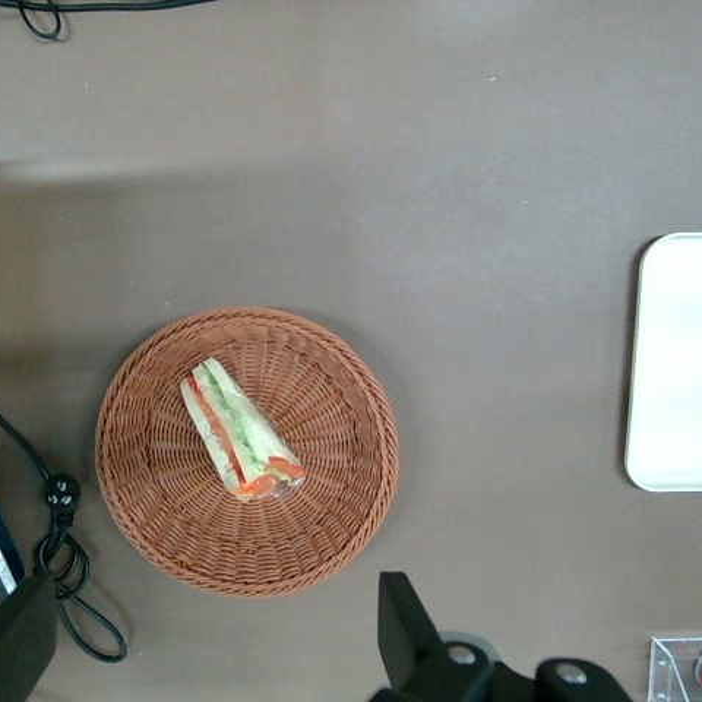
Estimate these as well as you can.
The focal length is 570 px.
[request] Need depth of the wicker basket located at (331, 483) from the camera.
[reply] 0.590 meters.
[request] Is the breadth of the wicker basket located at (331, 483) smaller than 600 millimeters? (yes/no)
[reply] Yes.
